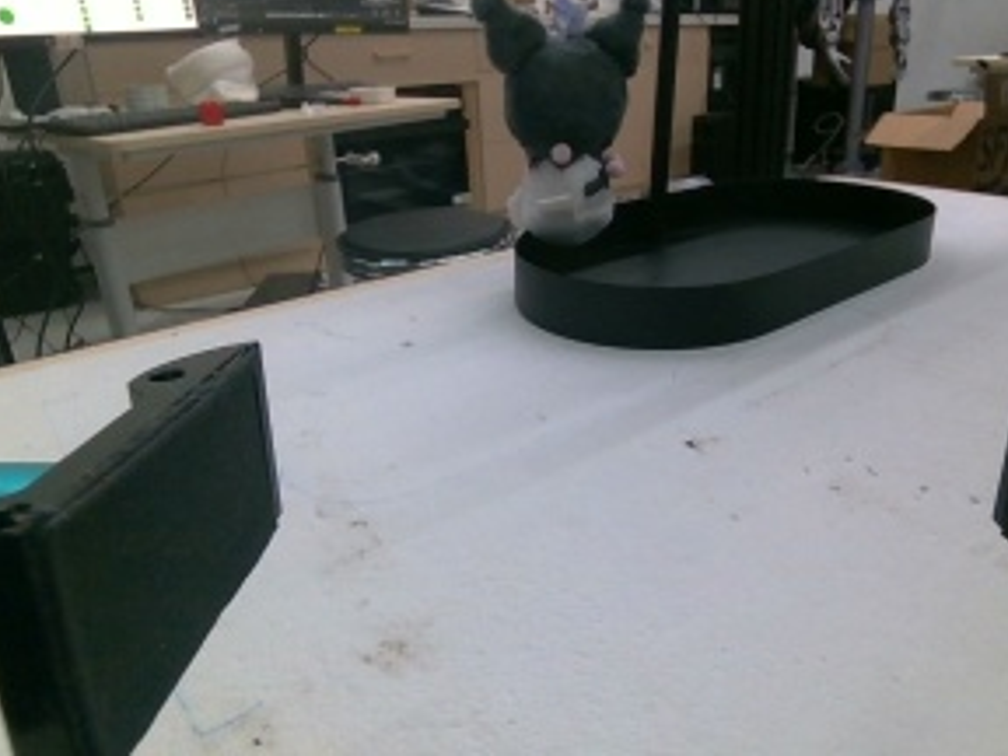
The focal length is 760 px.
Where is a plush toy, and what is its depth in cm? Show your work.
Location: (568, 68)
Edges: (561, 33), (561, 243)
Apparent span = 243 - 33 = 210 px
True span ≈ 10.4 cm
Distance from the camera = focal length · true span / apparent span = 760 · 10.4 / 210 = 37.6 cm
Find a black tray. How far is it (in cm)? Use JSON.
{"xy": [715, 260], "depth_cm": 46.3}
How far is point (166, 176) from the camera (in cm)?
221.6
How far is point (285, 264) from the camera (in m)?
2.24
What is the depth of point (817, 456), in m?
0.25
